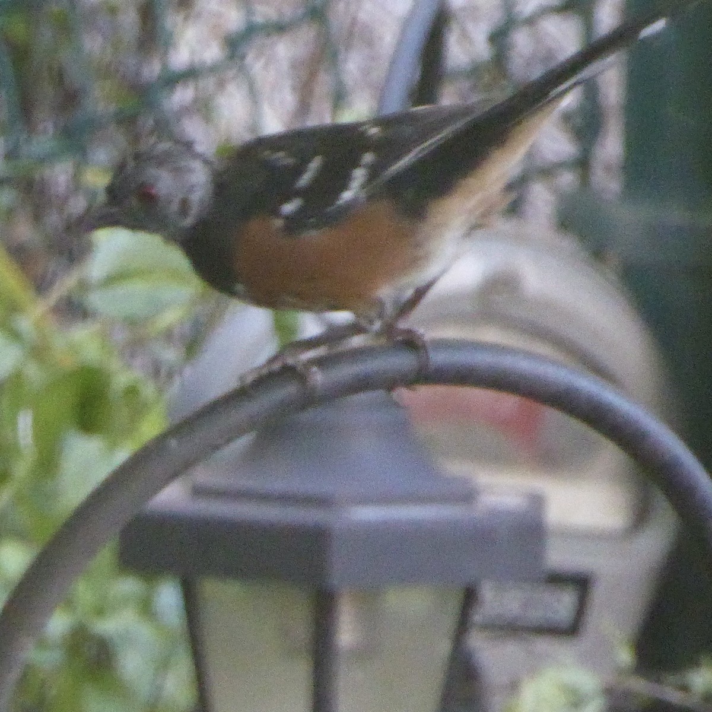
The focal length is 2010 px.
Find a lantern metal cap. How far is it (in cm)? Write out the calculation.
Position in the image: (337, 509)
Opposite edges: (134, 518), (542, 512)
Apparent span = √((542 − 134)² + (518 − 512)²) = 408 px
Actual span ≈ 12.2 cm
Depth = focal length × actual span ÷ apparent span = 2010 × 12.2 ÷ 408 = 60.1 cm
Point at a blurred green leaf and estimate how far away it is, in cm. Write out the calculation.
Position in the image: (137, 277)
Opposite edges: (86, 270), (202, 287)
Apparent span = √((202 − 86)² + (287 − 270)²) = 117 px
Actual span ≈ 4.8 cm
Depth = focal length × actual span ÷ apparent span = 2010 × 4.8 ÷ 117 = 82.5 cm
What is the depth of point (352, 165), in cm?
69.6
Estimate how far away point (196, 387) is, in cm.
98.7
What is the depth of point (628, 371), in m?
1.049
